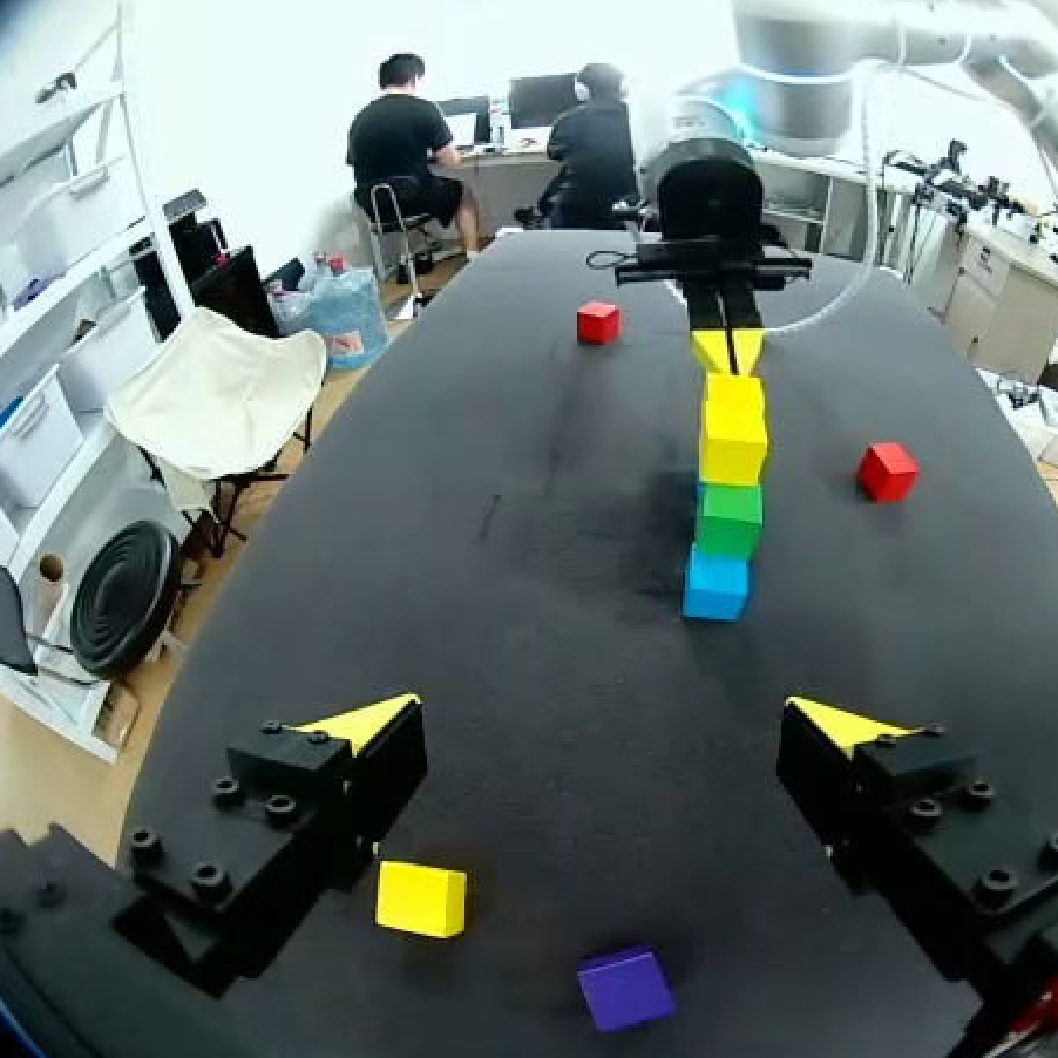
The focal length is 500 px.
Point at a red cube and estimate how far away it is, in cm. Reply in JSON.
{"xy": [887, 472], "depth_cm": 30.1}
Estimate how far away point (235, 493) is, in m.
1.05
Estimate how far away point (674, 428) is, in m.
0.37
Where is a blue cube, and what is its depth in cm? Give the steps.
Pixel: (714, 578)
Edges: (685, 582), (746, 589)
Span in pixels = √((746 − 685)² + (589 − 582)²) = 61 px
Actual span ≈ 3.2 cm
Distance = focal length × actual span / span in pixels = 500 × 3.2 / 61 = 26.2 cm
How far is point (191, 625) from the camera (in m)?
1.03
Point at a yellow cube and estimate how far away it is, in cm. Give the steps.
Pixel: (735, 442)
Edges: (729, 485), (737, 410)
Span in pixels = √((737 − 729)² + (485 − 410)²) = 75 px
Actual span ≈ 3.8 cm
Distance = focal length × actual span / span in pixels = 500 × 3.8 / 75 = 25.3 cm
